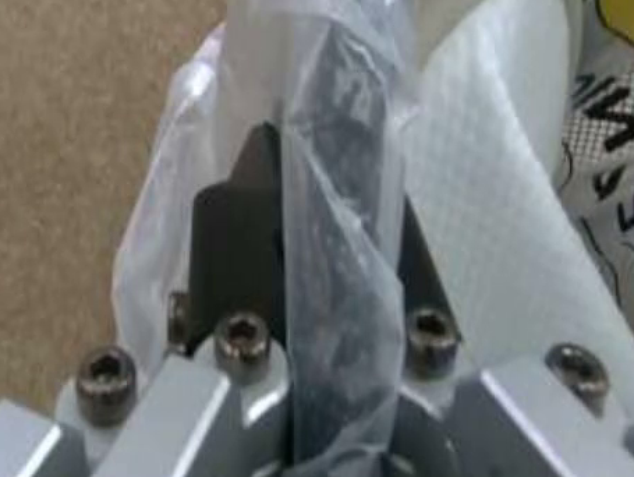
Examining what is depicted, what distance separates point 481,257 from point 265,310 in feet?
0.223

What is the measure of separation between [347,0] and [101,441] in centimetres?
6.2

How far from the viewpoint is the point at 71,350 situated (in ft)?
1.137

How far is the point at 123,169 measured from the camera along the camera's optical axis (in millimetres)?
386

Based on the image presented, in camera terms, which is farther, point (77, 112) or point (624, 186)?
point (77, 112)

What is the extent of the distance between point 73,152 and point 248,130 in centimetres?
27.4

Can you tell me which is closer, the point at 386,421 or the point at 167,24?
the point at 386,421

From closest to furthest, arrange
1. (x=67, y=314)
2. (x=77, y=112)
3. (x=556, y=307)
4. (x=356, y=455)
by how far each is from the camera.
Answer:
1. (x=356, y=455)
2. (x=556, y=307)
3. (x=67, y=314)
4. (x=77, y=112)

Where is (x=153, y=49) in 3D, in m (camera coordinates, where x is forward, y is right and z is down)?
(0.416, -0.103, -0.090)

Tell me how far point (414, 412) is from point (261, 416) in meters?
0.022

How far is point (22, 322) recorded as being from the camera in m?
0.343

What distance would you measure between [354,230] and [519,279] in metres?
0.068

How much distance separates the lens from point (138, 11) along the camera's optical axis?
0.421 meters

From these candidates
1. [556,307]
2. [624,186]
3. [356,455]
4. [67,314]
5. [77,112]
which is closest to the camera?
[356,455]

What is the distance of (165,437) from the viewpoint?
0.255ft

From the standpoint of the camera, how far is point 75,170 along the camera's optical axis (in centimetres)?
37.7

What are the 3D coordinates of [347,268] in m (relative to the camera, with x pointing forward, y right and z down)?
(0.099, 0.004, 0.003)

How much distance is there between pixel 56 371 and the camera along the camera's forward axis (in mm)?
341

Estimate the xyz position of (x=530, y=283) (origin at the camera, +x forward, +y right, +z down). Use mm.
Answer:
(157, 46, 7)

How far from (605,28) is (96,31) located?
11.61 inches

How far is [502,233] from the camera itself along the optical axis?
15.6cm

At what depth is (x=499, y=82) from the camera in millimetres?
154

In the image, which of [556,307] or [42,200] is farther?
[42,200]
